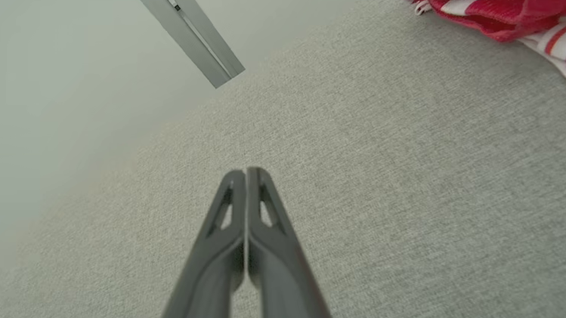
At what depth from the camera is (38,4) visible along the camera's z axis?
1.981 feet

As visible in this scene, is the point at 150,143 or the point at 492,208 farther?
the point at 150,143

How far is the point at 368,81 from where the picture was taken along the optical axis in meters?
0.276

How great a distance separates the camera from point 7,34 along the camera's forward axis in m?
0.625

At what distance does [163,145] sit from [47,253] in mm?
171

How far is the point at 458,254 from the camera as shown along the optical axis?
171 mm

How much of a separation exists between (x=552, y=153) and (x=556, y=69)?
0.055 metres

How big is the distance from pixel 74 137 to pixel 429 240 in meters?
0.809

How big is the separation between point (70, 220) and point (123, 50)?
0.400 metres

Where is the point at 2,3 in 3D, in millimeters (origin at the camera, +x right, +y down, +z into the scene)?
(-496, -278, 591)

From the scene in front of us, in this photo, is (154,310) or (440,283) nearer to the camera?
(440,283)

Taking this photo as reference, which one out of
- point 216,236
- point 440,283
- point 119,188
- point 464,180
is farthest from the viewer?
point 119,188

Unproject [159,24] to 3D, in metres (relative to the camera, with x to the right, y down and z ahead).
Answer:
(-0.225, -0.248, 0.658)

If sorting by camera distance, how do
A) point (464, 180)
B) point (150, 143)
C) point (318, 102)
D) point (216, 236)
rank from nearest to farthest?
point (216, 236) → point (464, 180) → point (318, 102) → point (150, 143)

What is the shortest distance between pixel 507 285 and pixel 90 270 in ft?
0.968

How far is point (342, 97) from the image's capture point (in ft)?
0.910

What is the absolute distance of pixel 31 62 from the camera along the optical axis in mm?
665

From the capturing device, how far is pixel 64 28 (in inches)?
25.01

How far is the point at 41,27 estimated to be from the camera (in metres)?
0.627

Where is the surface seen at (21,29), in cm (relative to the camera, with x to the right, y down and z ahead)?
(-48.1, -24.1, 62.4)

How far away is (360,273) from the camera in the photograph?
0.186 meters

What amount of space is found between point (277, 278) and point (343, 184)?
157mm

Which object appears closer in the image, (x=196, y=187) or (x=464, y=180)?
(x=464, y=180)
